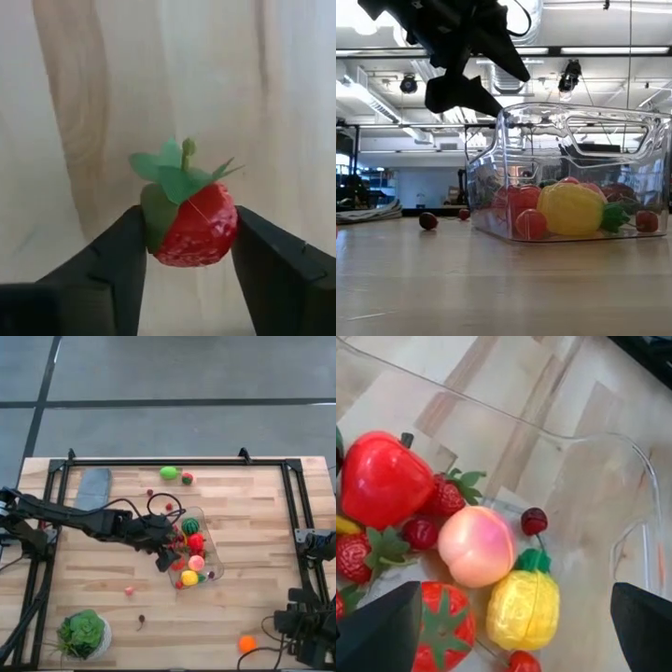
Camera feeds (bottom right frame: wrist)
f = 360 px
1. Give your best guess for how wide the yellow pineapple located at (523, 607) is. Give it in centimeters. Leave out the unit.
4.7
